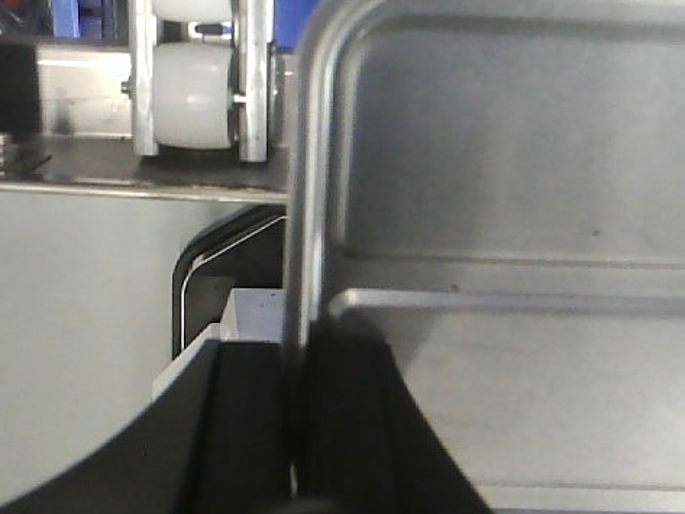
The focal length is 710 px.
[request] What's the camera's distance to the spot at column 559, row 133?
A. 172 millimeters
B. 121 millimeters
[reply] B
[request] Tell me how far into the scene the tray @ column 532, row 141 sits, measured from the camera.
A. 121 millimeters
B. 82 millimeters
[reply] A
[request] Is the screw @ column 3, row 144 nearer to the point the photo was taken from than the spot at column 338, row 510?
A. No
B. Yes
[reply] A
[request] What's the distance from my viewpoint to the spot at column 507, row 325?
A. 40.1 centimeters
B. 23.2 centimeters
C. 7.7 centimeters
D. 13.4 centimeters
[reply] D
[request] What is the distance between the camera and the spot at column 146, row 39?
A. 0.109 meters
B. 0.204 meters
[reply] B
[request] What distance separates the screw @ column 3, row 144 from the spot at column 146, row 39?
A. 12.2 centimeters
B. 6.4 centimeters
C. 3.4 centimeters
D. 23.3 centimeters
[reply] B
